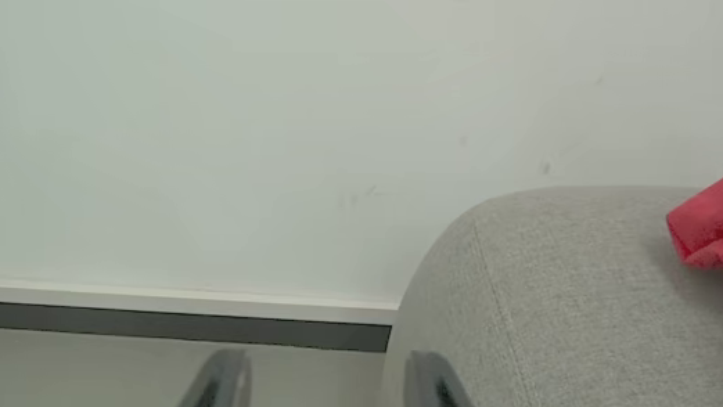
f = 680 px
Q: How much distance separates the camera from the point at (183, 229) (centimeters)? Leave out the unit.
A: 75.7
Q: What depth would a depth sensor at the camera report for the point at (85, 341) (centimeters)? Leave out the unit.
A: 80.4
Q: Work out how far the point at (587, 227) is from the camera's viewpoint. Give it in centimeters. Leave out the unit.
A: 40.9
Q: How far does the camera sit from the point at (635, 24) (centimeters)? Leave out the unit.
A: 66.8
